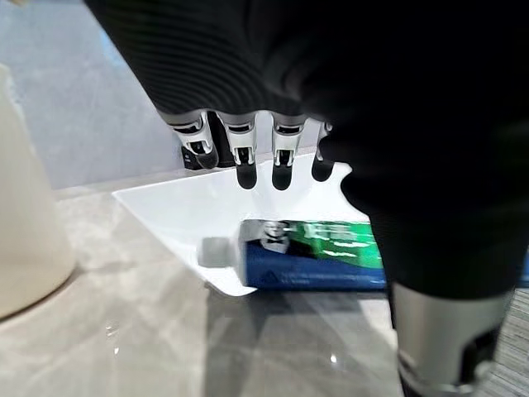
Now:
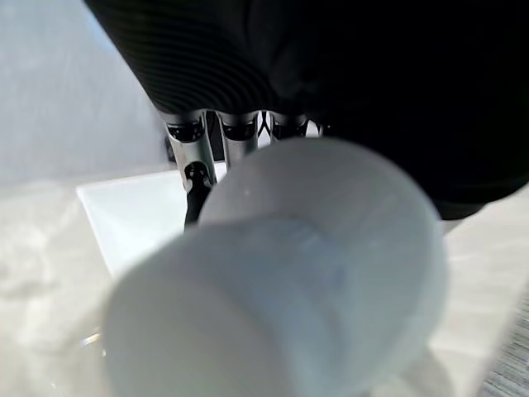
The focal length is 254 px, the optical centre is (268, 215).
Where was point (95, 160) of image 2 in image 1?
[137, 164]
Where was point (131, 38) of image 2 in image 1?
on the gripper
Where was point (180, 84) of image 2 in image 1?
on the gripper
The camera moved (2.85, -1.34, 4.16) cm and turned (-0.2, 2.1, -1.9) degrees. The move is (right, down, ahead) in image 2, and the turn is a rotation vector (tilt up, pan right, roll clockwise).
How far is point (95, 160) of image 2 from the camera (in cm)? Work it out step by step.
In image 1: (137, 164)
Lens distortion: small
Without the rotation = (137, 164) rotated by (0.2, -2.1, 1.9) degrees = (127, 157)
Disparity in x = 127 − 95 = 32 px
Pixels from centre = 127 − 268 = -141 px
Depth = (focal length × move right − pixels from centre × move ahead) / disparity = (254 × 2.85 − (-141) × 4.16) / 32 = (723.9 − (-586.56)) / 32 = 1310.46 / 32 = 41.0 cm
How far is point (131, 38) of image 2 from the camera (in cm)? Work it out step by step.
In image 1: it moves with the camera, so can't triangulate
Estimated depth ≈ 5.1 cm
